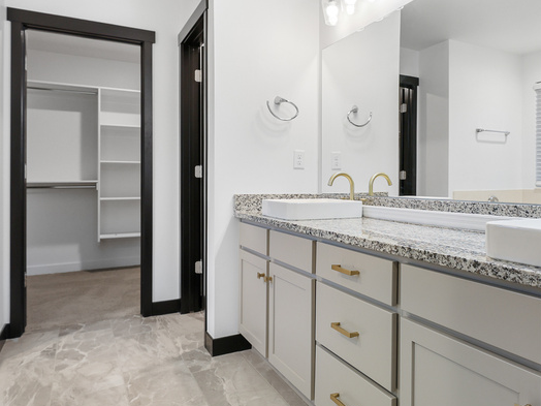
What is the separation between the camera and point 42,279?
17.2ft

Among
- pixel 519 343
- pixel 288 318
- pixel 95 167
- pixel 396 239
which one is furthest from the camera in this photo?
pixel 95 167

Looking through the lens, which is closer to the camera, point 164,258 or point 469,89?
point 469,89

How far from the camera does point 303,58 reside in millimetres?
2974

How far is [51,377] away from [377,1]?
2649mm

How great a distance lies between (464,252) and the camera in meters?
1.09

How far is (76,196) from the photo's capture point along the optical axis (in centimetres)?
563

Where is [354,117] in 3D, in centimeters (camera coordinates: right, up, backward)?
(51, 51, -265)

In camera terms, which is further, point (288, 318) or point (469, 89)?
point (288, 318)

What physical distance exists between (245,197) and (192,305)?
133 centimetres

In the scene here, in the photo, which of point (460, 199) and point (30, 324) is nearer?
point (460, 199)

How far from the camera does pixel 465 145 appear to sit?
1.79 metres

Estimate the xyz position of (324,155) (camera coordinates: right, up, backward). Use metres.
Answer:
(0.37, 0.31, -2.94)

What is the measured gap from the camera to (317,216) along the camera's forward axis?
228 centimetres

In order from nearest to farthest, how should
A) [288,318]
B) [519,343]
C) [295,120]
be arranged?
1. [519,343]
2. [288,318]
3. [295,120]

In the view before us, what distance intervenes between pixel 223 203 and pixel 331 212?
0.78 meters

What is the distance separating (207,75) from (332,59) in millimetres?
824

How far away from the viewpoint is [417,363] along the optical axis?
1216mm

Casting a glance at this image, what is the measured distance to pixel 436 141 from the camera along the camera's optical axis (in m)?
1.98

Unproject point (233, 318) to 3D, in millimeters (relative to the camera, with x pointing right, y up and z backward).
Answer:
(-195, -710, -2905)

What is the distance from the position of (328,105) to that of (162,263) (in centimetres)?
180

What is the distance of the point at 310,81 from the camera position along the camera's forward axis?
3.00 meters

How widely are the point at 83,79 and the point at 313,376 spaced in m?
4.64
